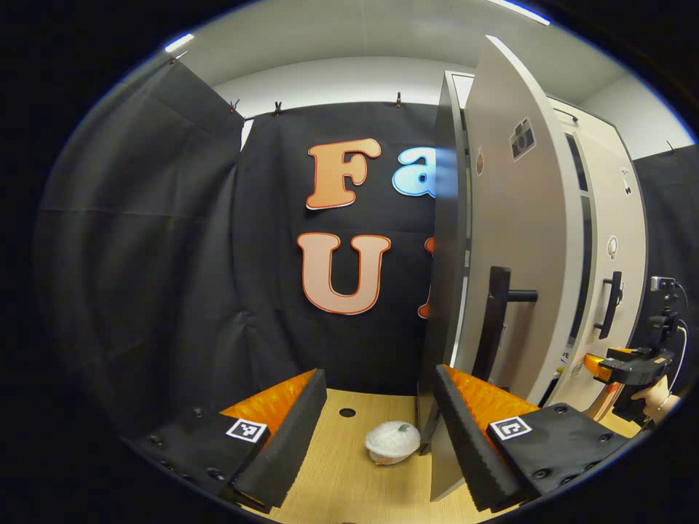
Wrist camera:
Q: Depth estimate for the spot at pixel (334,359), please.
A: Close to 82.9 cm.
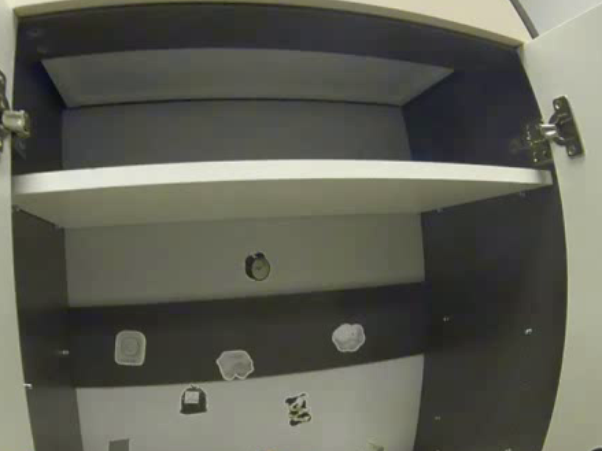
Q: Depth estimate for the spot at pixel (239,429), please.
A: Close to 51.0 cm.
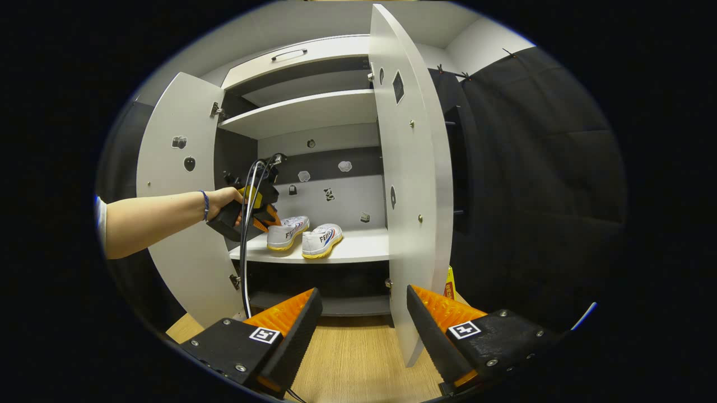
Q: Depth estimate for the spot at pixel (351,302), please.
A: Close to 46.2 cm.
